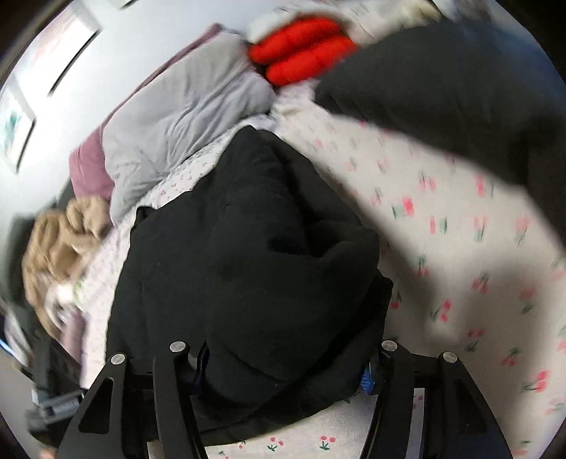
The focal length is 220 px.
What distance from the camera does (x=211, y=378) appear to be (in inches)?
2.67

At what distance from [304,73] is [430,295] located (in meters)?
0.749

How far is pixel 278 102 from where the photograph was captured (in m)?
0.539

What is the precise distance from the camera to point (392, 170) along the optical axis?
0.501 feet

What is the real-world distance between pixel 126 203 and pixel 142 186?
101mm

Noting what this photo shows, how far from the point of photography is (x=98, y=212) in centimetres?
67.3

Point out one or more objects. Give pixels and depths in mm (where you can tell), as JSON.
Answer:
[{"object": "sheet", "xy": [442, 219], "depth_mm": 110}, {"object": "tan garment", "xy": [59, 243]}, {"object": "dark cloth", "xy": [460, 88]}, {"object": "grey duvet", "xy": [176, 119], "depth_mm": 625}, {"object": "purple blanket", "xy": [88, 169]}]

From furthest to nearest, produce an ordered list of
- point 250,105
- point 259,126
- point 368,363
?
1. point 250,105
2. point 259,126
3. point 368,363

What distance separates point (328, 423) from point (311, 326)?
0.092 meters

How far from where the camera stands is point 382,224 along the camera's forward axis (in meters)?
0.145

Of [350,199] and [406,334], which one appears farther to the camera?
[350,199]

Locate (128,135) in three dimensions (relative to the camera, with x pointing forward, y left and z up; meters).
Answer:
(0.621, 0.610, 0.425)

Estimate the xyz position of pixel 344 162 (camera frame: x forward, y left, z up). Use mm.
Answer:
(196, -61, 78)

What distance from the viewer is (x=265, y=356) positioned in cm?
7.1

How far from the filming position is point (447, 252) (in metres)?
0.101

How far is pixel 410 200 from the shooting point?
0.433 ft

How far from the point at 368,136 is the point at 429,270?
14.8 cm

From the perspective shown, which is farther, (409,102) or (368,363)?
(409,102)
